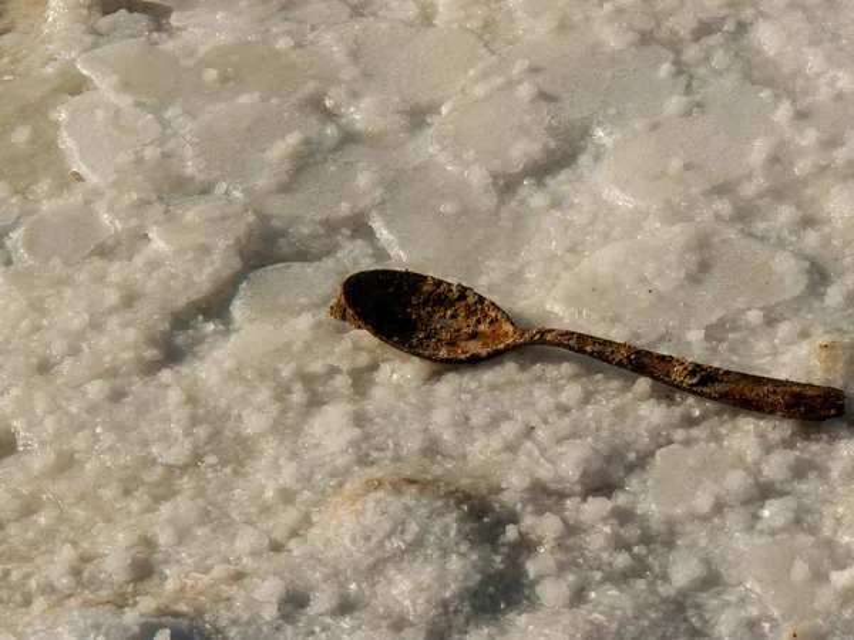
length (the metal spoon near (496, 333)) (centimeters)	16.7
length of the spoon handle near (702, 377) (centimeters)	10.3
